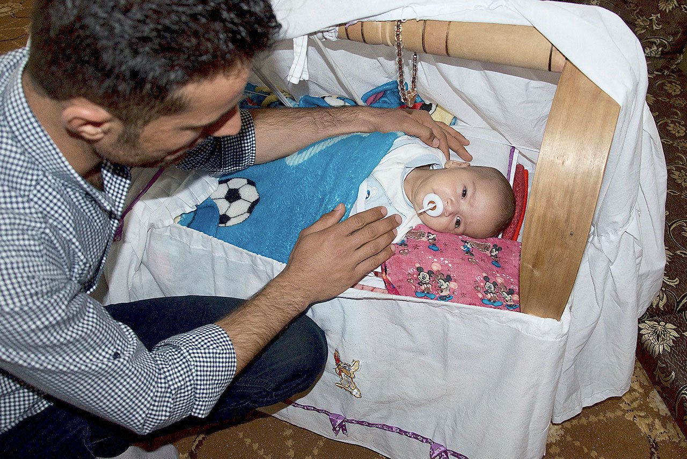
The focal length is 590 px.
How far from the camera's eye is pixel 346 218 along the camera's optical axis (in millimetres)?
1140

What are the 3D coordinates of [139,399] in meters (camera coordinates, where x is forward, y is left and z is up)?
(0.86, 0.30, -0.25)

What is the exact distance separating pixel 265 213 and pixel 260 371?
335 mm

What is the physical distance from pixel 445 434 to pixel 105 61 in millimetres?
962

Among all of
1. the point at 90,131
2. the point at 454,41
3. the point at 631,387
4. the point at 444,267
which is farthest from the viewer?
the point at 631,387

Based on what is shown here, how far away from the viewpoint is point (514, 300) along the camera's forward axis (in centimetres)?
112

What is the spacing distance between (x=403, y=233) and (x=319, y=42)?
0.42 m

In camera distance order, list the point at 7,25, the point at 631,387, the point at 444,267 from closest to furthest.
the point at 444,267, the point at 631,387, the point at 7,25

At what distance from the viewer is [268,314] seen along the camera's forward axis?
102 centimetres

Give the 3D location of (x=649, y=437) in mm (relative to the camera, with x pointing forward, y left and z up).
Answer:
(1382, -721, -489)

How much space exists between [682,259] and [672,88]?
2.03 ft

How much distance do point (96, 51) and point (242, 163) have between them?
590 millimetres

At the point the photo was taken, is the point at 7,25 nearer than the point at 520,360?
No

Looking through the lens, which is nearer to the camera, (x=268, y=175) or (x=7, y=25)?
(x=268, y=175)

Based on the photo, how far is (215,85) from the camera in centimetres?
76

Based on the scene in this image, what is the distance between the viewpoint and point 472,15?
0.94 meters

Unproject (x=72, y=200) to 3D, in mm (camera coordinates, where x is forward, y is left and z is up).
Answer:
(852, 394, 42)

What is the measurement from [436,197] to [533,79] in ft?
0.96

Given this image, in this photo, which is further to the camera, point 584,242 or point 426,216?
point 426,216

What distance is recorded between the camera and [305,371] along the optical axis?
116 cm

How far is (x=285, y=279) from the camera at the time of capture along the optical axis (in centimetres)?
105

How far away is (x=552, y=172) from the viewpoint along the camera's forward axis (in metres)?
0.83

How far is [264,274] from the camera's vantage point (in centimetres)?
117
